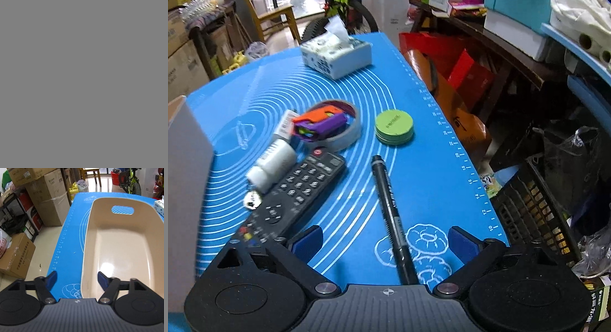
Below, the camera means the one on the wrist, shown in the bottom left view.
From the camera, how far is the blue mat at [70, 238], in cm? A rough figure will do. 34
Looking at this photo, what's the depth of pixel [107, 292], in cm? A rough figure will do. 7
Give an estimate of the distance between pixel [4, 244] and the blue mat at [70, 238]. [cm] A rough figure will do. 76
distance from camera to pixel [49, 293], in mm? 65
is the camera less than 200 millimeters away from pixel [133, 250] no
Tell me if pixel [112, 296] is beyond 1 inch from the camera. yes
